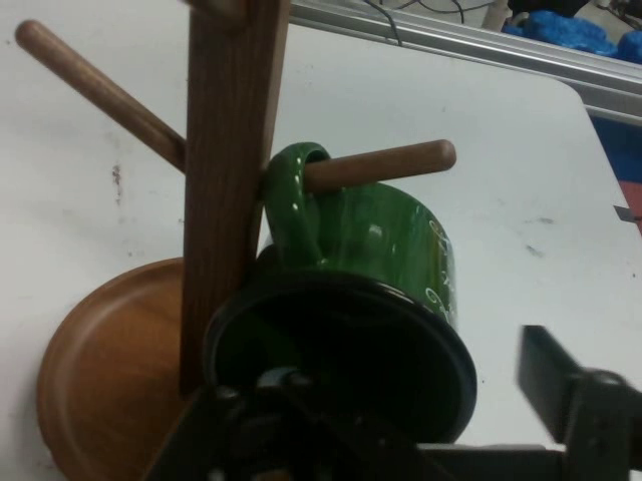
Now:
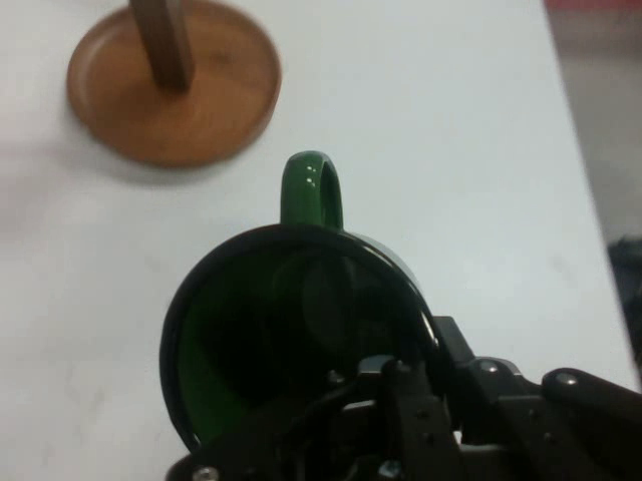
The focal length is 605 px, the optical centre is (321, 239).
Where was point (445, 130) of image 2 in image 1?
out of view
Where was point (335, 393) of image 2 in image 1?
moved
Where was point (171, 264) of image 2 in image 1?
out of view
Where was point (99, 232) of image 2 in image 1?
out of view
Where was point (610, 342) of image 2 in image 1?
out of view
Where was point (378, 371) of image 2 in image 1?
moved
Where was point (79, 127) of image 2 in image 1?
[38, 434]
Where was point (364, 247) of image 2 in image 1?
moved
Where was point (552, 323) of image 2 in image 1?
out of view
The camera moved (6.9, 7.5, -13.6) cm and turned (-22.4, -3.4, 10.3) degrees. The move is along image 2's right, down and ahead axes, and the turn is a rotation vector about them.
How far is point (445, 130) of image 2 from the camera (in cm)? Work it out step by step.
In image 1: out of view, so can't triangulate
Estimated depth: about 44.4 cm
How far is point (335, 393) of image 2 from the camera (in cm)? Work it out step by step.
In image 1: it moved, so can't triangulate
Estimated depth: about 13.3 cm
